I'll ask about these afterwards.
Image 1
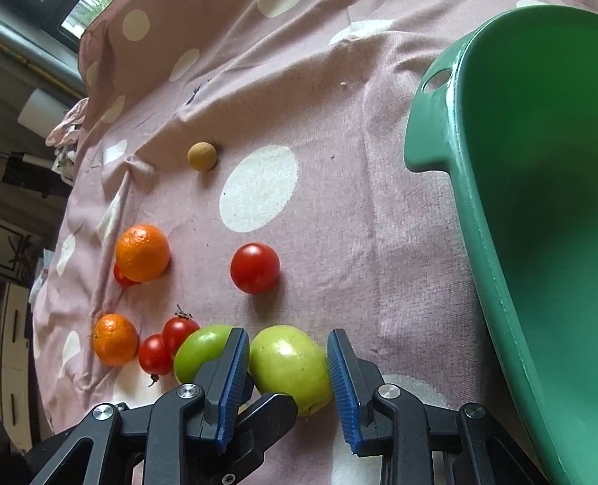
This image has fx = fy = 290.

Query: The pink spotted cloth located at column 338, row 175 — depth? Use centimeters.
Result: 16.7 cm.
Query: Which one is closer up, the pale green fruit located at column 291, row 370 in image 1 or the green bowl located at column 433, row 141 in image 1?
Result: The green bowl.
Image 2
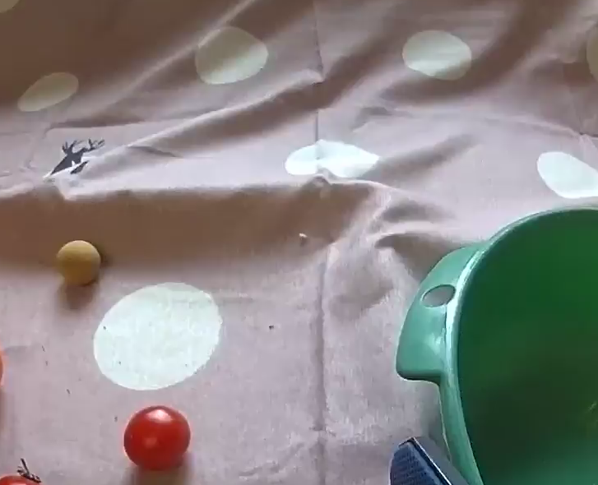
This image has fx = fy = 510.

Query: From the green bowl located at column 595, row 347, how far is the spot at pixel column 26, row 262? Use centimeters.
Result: 34.0 cm.
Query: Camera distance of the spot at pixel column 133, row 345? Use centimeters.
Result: 24.8 cm.
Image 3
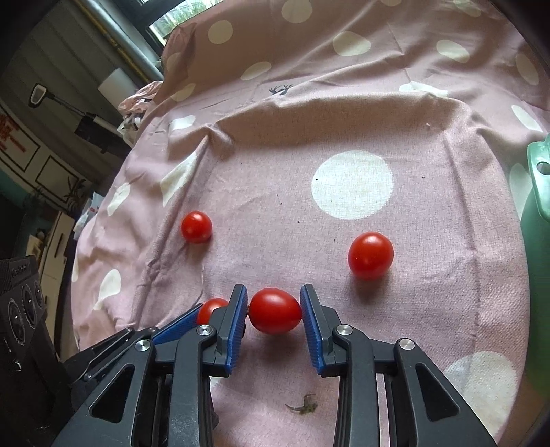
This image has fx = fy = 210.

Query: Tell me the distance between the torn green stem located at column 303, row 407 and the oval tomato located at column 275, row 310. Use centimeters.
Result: 6.9 cm.
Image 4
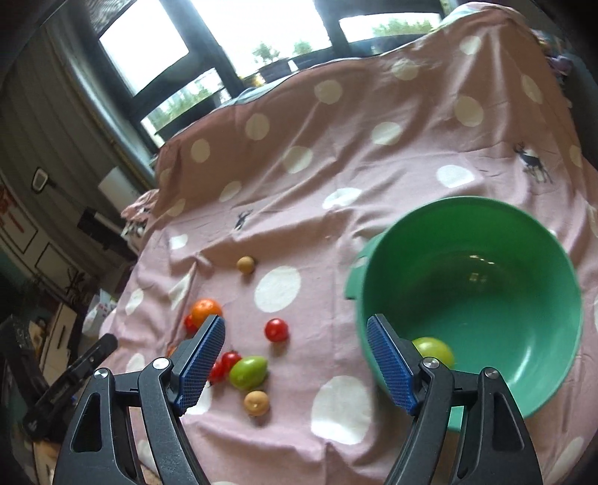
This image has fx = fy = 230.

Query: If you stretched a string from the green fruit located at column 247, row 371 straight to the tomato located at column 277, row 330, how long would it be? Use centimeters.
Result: 5.6 cm.
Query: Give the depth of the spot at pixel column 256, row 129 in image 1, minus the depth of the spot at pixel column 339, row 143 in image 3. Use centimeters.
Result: 4.3 cm.
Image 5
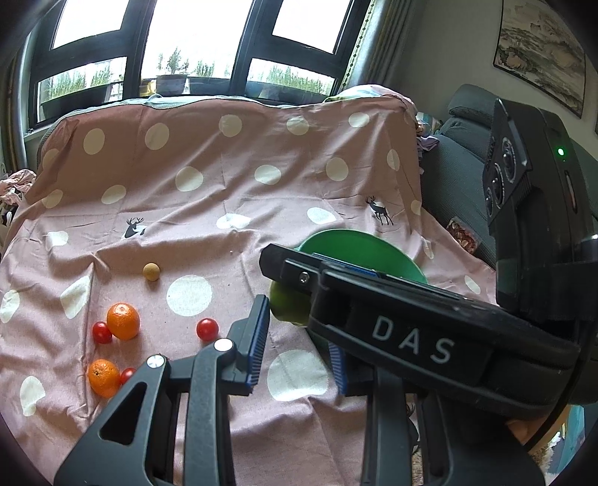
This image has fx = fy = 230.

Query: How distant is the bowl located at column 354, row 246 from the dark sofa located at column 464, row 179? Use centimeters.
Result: 62.0 cm.
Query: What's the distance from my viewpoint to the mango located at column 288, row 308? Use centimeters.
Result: 11.0 cm.
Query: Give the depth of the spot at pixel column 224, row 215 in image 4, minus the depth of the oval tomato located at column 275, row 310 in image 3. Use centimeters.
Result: 37.7 cm.
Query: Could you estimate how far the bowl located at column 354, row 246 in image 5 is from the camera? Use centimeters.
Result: 37.1 cm.
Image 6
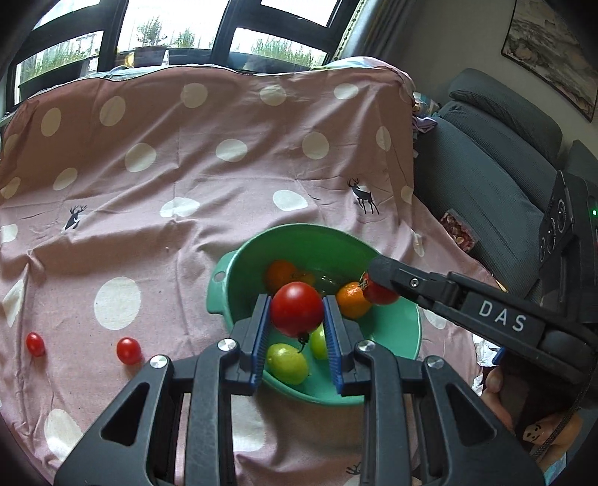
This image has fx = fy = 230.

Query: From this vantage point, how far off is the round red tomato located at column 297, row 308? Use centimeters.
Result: 10.6 cm.
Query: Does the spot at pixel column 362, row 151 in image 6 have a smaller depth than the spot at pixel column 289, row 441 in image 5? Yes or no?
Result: No.
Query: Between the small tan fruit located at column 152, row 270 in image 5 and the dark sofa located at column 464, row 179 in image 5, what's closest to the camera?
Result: The small tan fruit.
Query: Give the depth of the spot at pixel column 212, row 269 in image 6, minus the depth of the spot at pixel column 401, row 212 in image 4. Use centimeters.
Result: -5.0 cm.
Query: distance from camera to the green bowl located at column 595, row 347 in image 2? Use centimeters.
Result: 23.3 cm.
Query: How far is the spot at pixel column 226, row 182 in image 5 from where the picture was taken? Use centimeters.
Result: 49.3 cm.
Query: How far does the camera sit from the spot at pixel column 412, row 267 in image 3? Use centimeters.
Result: 11.1 cm.
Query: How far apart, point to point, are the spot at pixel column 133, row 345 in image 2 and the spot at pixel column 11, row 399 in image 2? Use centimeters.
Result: 7.1 cm.
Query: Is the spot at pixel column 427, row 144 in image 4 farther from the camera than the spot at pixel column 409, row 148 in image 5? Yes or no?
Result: No.
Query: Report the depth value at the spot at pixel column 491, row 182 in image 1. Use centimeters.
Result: 9.7 cm.
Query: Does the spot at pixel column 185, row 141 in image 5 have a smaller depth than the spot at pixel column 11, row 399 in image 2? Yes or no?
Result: No.
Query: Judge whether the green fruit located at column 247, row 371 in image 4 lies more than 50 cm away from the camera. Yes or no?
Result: No.
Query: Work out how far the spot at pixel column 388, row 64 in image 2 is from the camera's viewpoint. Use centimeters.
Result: 45.2 cm.
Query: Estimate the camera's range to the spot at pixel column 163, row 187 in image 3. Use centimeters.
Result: 22.4 cm.
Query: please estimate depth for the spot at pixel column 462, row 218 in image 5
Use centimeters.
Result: 60.8 cm.
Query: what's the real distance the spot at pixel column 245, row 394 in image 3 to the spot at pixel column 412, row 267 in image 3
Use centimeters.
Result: 13.9 cm.
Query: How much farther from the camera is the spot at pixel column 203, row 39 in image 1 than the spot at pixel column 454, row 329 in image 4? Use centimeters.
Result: 19.3 cm.
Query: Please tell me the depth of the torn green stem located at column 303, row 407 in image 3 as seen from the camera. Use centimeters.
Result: 9.9 cm.
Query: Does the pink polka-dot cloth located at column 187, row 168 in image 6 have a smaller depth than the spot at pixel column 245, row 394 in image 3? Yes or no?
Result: No.
